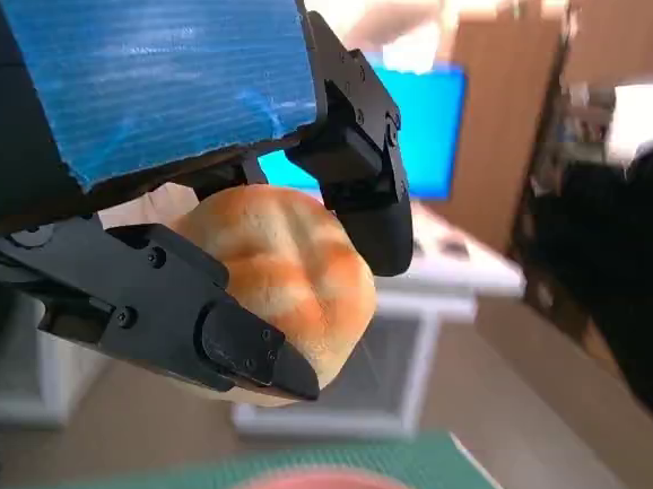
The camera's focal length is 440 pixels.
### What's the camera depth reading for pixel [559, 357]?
8.3 ft

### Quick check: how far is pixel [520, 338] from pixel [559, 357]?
0.8 ft

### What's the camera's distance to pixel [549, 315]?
9.5 ft

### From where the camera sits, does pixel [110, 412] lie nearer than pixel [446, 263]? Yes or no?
no

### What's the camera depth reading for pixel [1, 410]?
4.4 ft

